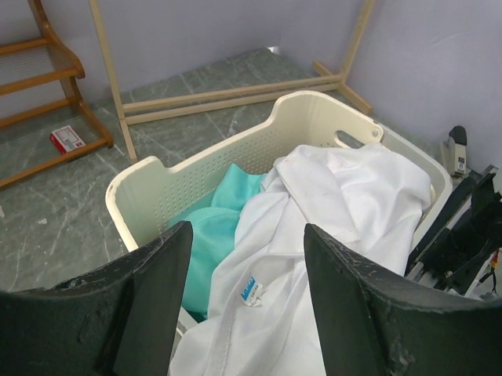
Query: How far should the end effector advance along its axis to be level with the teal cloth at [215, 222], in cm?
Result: 13.6 cm
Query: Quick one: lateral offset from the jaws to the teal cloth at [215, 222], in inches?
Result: 1.9 in left
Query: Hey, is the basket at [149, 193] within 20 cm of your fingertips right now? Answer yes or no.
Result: No
